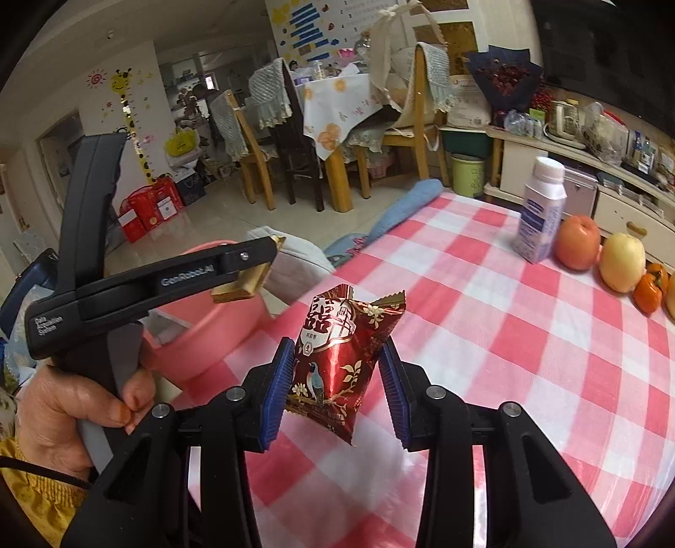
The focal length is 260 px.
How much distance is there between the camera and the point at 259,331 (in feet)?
0.925

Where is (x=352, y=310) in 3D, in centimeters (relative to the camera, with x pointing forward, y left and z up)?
(11.0, -0.5, -1.3)

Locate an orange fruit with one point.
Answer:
(650,291)

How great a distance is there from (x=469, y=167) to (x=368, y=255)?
50.91 inches

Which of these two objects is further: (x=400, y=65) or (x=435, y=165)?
(x=435, y=165)

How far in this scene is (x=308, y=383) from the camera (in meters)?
0.099

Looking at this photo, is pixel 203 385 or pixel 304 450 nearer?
pixel 304 450

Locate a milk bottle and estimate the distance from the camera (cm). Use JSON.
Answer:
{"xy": [542, 211], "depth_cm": 23.1}

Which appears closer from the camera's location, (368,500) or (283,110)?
(368,500)

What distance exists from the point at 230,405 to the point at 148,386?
0.101 metres

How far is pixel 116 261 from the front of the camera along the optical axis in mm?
1968

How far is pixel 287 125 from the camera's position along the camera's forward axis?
1.301 meters

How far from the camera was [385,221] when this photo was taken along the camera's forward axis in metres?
0.398

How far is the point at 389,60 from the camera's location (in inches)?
31.37

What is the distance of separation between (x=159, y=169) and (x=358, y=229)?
2715 mm

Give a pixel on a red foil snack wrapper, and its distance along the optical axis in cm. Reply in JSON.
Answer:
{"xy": [342, 358], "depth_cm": 10.0}

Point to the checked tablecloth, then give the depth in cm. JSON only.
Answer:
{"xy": [527, 337], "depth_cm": 20.4}

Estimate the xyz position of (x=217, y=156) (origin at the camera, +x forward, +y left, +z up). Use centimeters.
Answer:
(291.6, 163.3, 163.5)

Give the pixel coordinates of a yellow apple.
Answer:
(622,261)

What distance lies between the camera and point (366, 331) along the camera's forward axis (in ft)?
0.351

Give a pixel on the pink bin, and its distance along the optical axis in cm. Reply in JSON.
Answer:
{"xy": [207, 325], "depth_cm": 22.9}

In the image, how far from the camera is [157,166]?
233.5cm

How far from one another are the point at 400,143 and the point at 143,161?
2.886 m
